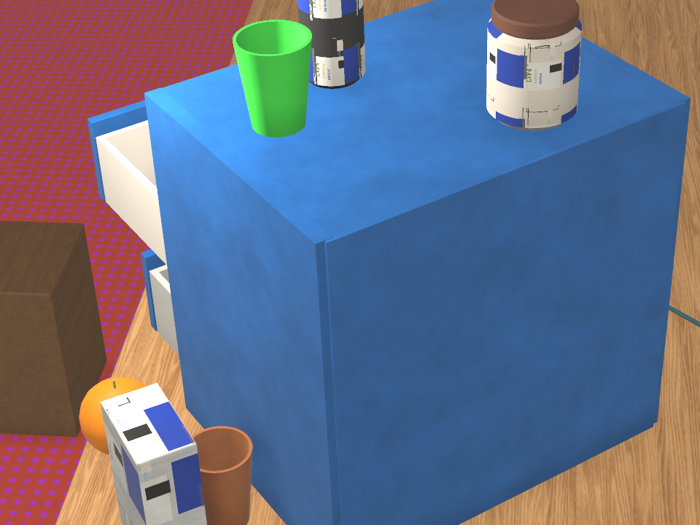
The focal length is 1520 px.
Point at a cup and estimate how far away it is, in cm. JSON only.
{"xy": [275, 74], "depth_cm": 129.6}
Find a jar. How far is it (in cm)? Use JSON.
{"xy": [533, 63], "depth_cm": 128.9}
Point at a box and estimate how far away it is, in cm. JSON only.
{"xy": [152, 460], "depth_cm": 134.3}
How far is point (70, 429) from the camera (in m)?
2.966
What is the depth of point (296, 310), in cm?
128.1
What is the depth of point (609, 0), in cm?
241.6
